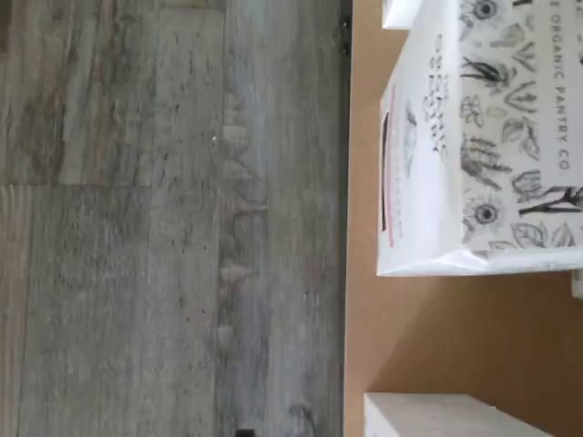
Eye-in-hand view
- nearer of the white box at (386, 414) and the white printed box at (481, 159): The white printed box
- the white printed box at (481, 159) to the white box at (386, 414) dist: 0.149 meters
